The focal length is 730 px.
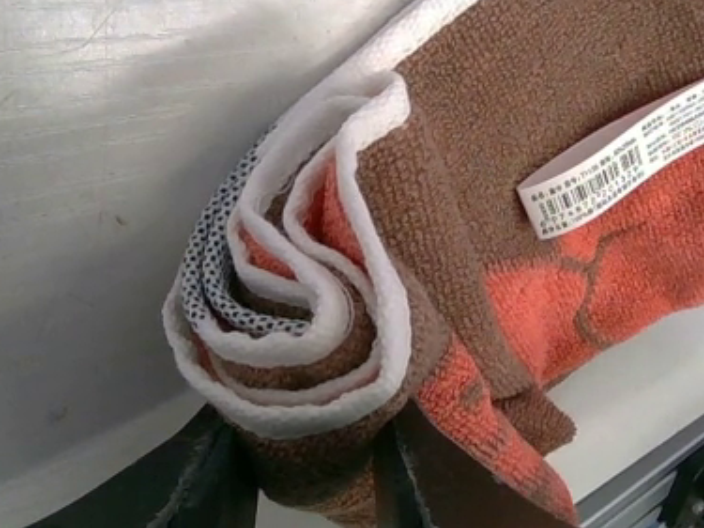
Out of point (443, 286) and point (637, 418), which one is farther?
point (637, 418)

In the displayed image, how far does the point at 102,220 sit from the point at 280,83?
40 mm

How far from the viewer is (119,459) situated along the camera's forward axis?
0.151 m

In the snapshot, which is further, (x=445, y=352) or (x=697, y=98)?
(x=697, y=98)

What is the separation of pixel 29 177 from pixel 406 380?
6.8 cm

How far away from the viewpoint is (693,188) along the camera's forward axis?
0.180 metres

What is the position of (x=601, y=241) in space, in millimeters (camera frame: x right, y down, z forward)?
(64, -6, 187)

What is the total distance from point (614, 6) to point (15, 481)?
152 millimetres

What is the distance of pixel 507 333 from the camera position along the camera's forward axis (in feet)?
0.596

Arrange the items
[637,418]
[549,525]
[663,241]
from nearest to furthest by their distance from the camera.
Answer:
[549,525] < [663,241] < [637,418]

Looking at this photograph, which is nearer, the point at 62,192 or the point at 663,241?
the point at 62,192

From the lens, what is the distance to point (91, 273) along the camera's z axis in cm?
12.7

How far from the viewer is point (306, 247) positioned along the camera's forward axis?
11.9cm

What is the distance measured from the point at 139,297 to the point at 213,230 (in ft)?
0.076

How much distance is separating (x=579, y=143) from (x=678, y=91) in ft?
0.083

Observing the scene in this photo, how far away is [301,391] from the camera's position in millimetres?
117

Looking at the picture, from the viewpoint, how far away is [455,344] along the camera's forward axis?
0.148m

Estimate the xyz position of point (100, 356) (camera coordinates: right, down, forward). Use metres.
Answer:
(-0.047, 0.017, 0.136)

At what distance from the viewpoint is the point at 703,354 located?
35.8 centimetres

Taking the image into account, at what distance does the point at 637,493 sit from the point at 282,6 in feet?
1.159

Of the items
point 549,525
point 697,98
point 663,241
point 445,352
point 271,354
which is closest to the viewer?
point 549,525

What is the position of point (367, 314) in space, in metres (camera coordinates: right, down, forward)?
(0.002, 0.008, 0.119)

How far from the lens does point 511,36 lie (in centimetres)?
14.6
